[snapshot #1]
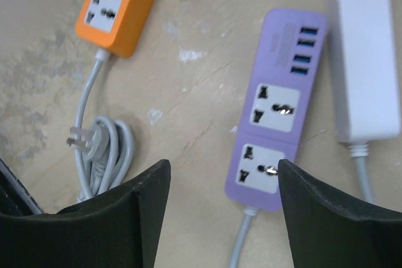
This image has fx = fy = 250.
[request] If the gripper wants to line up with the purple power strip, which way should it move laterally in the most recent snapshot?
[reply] Right.
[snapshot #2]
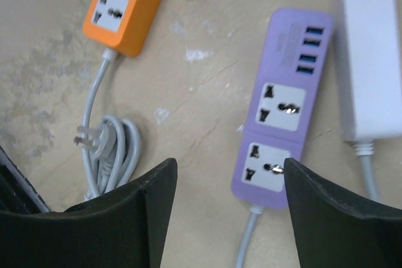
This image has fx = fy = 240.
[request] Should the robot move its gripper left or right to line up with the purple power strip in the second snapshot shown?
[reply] Right.
